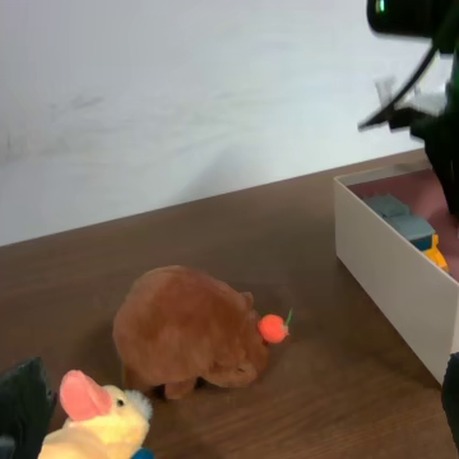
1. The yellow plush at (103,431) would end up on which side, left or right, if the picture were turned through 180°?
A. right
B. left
A
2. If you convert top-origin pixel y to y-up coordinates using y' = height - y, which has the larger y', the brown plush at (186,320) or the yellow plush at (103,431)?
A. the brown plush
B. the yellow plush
A
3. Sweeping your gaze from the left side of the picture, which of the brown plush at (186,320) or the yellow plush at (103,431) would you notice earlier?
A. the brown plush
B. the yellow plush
B
